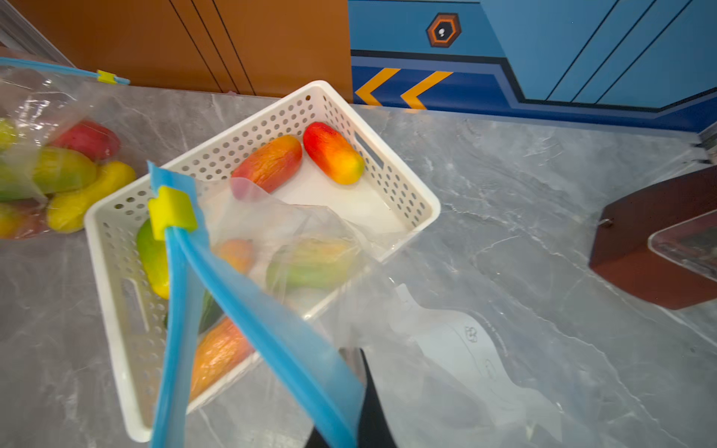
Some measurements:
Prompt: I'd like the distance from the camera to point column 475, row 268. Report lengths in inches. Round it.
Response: 13 inches

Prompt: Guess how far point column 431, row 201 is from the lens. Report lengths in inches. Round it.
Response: 11 inches

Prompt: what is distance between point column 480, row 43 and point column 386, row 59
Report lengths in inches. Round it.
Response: 5 inches

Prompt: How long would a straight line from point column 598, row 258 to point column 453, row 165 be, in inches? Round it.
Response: 8 inches

